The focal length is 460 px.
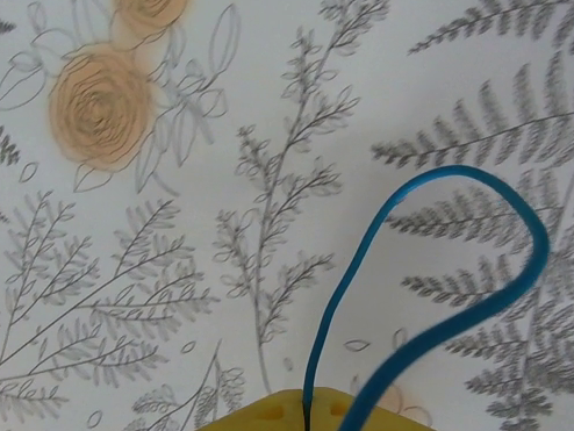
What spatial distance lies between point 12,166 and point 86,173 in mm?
32

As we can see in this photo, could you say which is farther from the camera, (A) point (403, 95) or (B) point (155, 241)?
(B) point (155, 241)

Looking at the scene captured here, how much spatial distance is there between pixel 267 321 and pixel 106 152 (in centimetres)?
7.7

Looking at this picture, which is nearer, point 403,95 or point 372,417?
point 372,417

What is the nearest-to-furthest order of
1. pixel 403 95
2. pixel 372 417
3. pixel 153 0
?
pixel 372 417
pixel 403 95
pixel 153 0

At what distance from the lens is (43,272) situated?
0.528 ft

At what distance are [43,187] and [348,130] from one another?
0.108 meters

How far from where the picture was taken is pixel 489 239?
4.67 inches

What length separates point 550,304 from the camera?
4.51 inches

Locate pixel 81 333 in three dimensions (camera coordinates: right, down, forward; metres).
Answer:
(-0.071, 0.041, 0.157)

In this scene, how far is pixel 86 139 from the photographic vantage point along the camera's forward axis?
154 mm

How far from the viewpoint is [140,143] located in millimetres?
149

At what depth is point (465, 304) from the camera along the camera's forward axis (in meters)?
0.121

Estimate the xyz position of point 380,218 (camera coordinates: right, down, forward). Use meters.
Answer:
(0.026, 0.001, 0.127)

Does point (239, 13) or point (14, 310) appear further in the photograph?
point (14, 310)

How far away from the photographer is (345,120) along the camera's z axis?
0.424 feet

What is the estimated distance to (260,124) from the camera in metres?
0.137

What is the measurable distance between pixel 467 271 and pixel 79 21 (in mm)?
146

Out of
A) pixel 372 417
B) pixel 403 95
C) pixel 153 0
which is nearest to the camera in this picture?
pixel 372 417

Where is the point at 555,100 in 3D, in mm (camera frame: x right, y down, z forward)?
(68, -29, 114)

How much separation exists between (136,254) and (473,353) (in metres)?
0.107

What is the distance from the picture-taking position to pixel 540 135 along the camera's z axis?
115mm

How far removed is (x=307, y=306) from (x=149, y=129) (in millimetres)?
75
